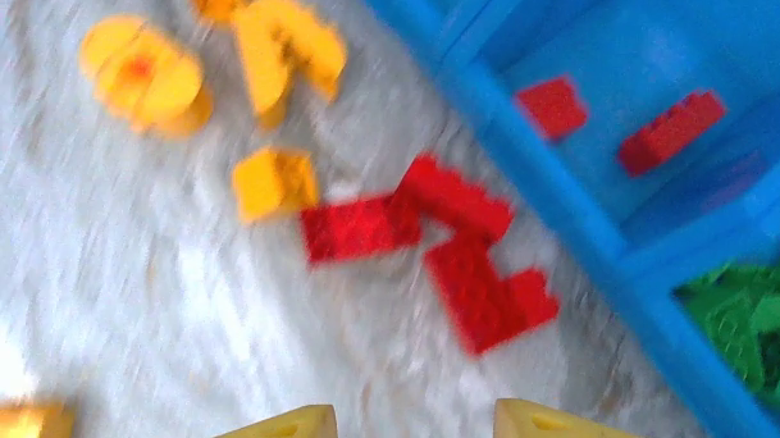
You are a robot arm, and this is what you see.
<question>Scanning the image like a line of English text, which would you come to first, the orange-yellow lego at x=35, y=433 or the glossy red lego at x=647, y=149?</question>
<answer>the orange-yellow lego</answer>
<question>Camera's-eye view: which sideways move, left or right, would risk hitting the small red plastic brick at x=553, y=104?</question>
<answer>right</answer>
<question>Suppose the image were accidentally flipped horizontally. Would the orange-yellow lego at x=35, y=433 then show up to the right or left of the glossy red lego at x=647, y=149?</question>
<answer>right</answer>
<question>After applying np.flipud to the image, which would appear higher, the orange-yellow lego at x=35, y=433 or the glossy red lego at x=647, y=149?</question>
<answer>the orange-yellow lego</answer>
<question>If someone crossed the small red plastic brick at x=553, y=104 over to the gripper's opposite side, would it move right or left as seen by the camera?</question>
<answer>left</answer>
